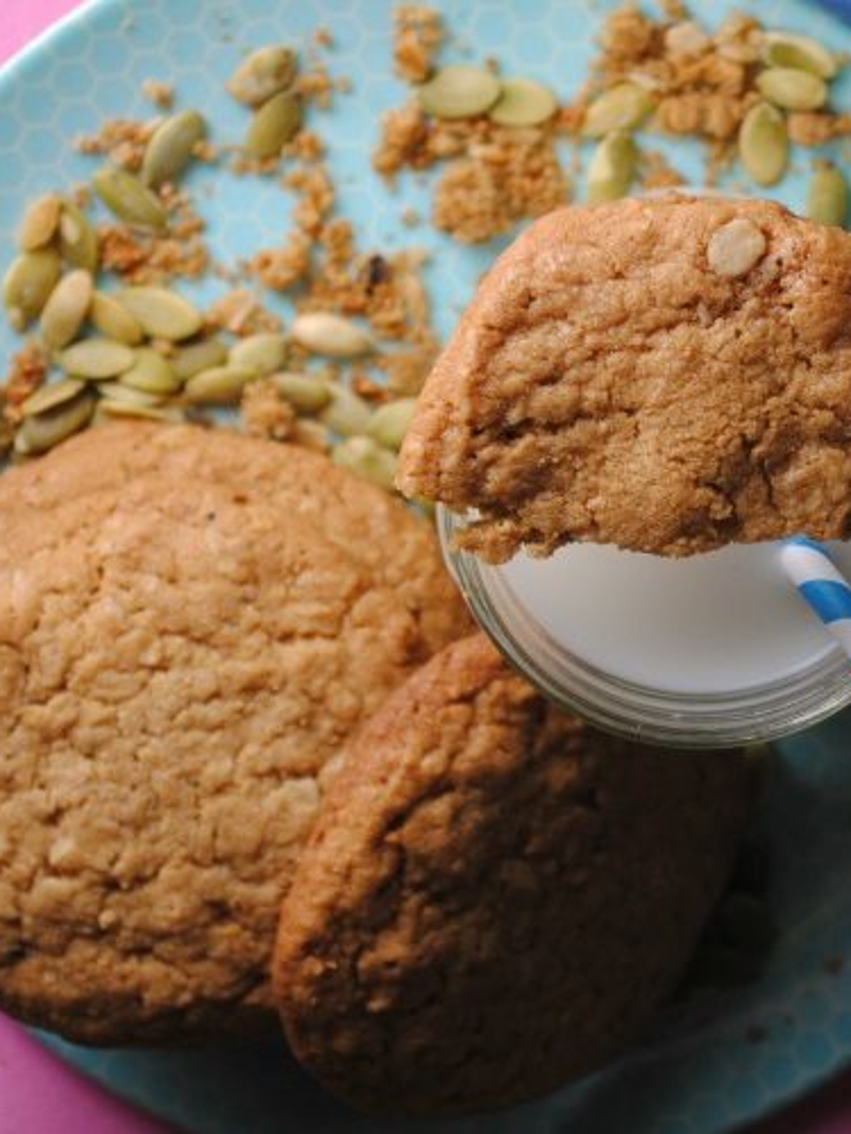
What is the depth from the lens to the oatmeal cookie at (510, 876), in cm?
49.9
